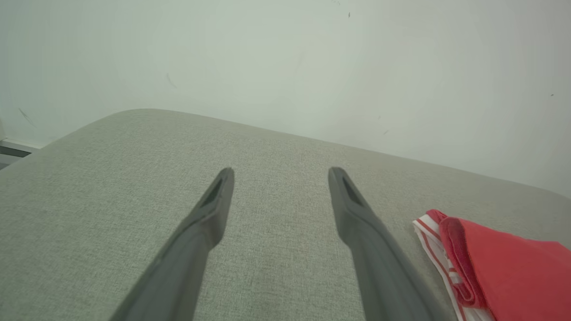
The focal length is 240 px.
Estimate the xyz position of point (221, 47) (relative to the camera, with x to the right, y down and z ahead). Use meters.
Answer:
(-0.155, -0.275, 0.571)

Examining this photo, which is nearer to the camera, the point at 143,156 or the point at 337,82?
the point at 143,156

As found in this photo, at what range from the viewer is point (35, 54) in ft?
1.912

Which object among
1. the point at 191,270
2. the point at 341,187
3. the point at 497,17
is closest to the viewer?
the point at 191,270

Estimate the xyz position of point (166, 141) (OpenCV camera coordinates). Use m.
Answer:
(-0.184, -0.030, 0.358)

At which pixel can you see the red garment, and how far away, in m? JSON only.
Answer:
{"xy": [516, 270], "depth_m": 0.207}

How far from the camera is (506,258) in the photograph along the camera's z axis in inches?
8.45

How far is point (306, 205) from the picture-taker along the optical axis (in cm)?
27.7

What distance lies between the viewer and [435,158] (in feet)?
2.217

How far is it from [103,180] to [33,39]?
2.127 feet

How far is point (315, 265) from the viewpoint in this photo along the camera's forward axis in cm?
21.4

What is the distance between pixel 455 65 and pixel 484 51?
7.0 centimetres

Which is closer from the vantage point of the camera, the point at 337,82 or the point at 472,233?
the point at 472,233

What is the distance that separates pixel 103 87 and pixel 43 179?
1.599 feet

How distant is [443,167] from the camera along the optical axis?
19.31 inches

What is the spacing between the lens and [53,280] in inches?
6.36

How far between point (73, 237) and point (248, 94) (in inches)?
19.59

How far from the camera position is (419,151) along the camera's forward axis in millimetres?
671
